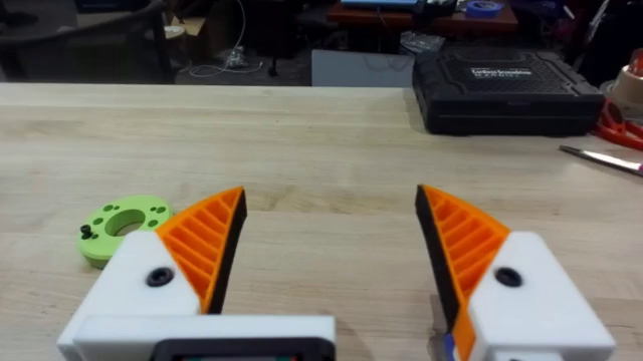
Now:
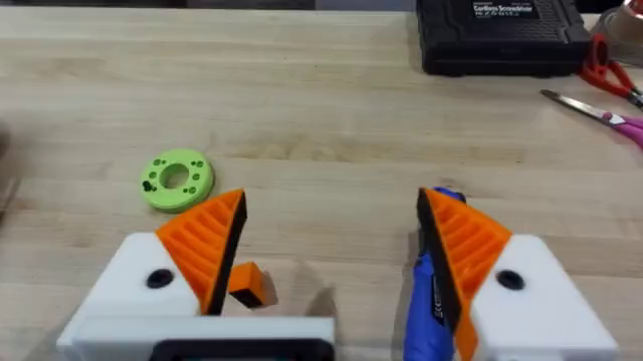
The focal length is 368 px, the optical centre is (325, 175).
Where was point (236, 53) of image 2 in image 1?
[226, 117]
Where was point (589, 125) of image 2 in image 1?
[625, 179]
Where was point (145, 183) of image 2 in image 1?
[84, 227]
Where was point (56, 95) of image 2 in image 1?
[17, 150]
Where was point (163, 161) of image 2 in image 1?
[115, 207]
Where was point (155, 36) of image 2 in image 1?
[143, 104]
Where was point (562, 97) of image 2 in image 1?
[584, 152]
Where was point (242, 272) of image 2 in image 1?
hidden
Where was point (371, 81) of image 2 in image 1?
[370, 140]
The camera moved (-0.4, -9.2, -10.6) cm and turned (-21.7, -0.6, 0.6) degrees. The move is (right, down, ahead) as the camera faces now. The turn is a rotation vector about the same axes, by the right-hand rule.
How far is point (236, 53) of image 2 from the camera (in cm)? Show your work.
Same point in image 1: (226, 117)
Lens distortion: small
Without the rotation = (226, 117) rotated by (21.7, 0.6, -0.6) degrees = (214, -41)
Disparity in y = -41 - 53 = -94 px
Pixels from centre = -41 - 175 = -216 px
Depth = (focal length * move down - pixels from centre * move ahead) / disparity = (368 * (-9.2) - (-216) * (-10.6)) / (-94) = (-3385.6 - 2289.6) / (-94) = -5675.2 / (-94) = 60.4 cm
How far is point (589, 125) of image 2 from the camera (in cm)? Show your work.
Same point in image 1: (625, 179)
Lens distortion: small
Without the rotation = (625, 179) rotated by (21.7, 0.6, -0.6) degrees = (653, 29)
Disparity in y = 29 - 125 = -96 px
Pixels from centre = 29 - 175 = -146 px
Depth = (focal length * move down - pixels from centre * move ahead) / disparity = (368 * (-9.2) - (-146) * (-10.6)) / (-96) = (-3385.6 - 1547.6) / (-96) = -4933.2 / (-96) = 51.4 cm
